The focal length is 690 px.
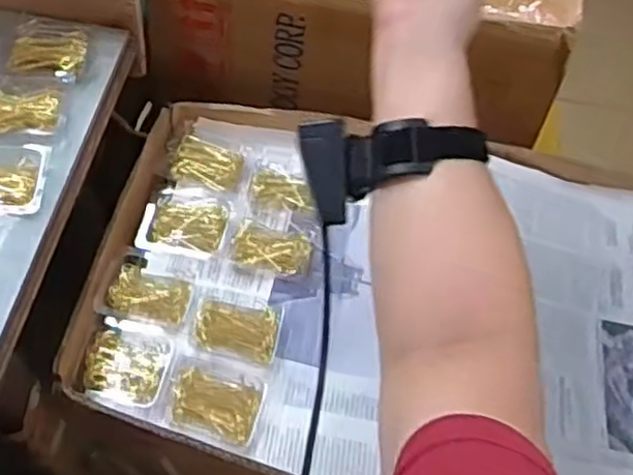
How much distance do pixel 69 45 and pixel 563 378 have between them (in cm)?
52.2

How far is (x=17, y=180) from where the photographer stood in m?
0.55

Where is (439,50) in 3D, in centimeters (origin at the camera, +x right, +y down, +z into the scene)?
(7.4, -12.2, 47.2)

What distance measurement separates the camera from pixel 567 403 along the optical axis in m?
0.62

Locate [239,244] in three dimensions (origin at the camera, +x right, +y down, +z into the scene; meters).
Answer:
(-0.079, 0.006, 0.669)

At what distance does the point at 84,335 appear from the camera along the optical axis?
60.6cm

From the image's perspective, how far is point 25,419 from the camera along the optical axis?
1.874ft

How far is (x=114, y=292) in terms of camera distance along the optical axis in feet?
2.07

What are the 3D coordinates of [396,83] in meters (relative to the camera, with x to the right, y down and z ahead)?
(0.048, -0.103, 0.476)

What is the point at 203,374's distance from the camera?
60.8 centimetres

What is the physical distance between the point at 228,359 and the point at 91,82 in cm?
28.9

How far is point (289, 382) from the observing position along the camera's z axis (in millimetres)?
616

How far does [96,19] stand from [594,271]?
0.53 m

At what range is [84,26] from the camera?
64.0 cm

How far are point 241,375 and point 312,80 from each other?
0.42 m

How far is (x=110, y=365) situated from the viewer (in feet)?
1.97
